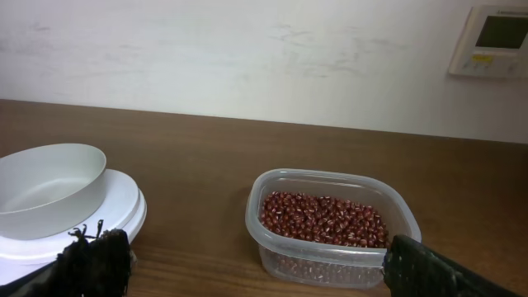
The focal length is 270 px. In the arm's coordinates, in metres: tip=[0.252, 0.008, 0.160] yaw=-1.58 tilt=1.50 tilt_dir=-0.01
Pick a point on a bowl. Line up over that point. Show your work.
Bowl: at (52, 181)
Where the gripper would land: below the picture
Error right in the picture ≈ -0.249 m
Error up in the picture ≈ 0.192 m
Picture right, in the arm's axes = (cos(yaw), sin(yaw)) = (cos(-1.58), sin(-1.58)) = (-0.009, -1.000)
Picture up, in the arm's axes = (-sin(yaw), cos(yaw)) = (1.000, -0.009)
Move = error right * picture right + error up * picture up = -0.249 * (-0.009, -1.000) + 0.192 * (1.000, -0.009) = (0.194, 0.247) m
Goal = tip + move = (0.252, 0.008) + (0.194, 0.247) = (0.446, 0.255) m
Length of the move = sqrt(0.194^2 + 0.247^2) = 0.314 m
Lined up already (within 0.02 m)? 0.314 >= 0.02, so no
